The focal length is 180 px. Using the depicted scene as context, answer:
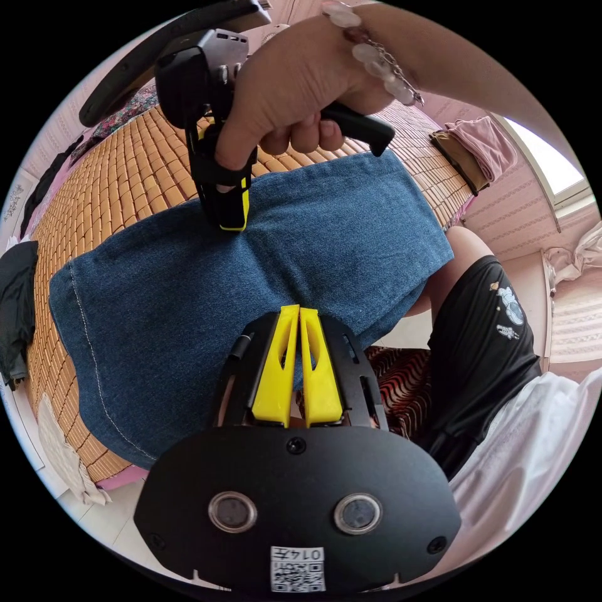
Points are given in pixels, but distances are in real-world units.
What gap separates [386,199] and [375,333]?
20.8cm

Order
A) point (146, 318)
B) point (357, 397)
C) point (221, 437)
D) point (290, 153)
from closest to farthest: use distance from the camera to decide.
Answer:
point (221, 437) → point (357, 397) → point (146, 318) → point (290, 153)

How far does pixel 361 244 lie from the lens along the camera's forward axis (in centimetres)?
20.1

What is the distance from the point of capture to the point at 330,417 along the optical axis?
0.060m

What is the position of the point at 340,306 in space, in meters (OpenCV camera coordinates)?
(0.038, -0.001, 0.182)

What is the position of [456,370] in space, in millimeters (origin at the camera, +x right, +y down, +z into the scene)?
(248, 102, 212)

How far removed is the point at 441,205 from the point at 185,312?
51.2 cm

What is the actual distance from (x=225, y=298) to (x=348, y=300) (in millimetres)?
129

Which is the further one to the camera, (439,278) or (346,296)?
(439,278)

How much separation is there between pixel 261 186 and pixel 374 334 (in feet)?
0.750

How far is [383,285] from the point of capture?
7.61 inches

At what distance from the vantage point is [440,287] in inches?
11.96

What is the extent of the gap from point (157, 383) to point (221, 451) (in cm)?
16.9

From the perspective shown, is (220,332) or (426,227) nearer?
(220,332)

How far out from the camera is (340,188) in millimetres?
213

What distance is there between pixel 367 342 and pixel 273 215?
187 millimetres

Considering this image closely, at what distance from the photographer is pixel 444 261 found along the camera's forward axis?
22.9 cm

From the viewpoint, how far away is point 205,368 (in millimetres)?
156

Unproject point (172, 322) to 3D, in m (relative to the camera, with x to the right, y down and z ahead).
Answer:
(-0.136, 0.015, 0.154)

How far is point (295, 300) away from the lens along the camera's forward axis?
0.184 metres

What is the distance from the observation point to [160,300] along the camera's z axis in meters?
0.153

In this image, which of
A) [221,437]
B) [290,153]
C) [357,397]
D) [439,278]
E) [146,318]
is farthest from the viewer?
[439,278]

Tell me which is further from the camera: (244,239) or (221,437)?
(244,239)
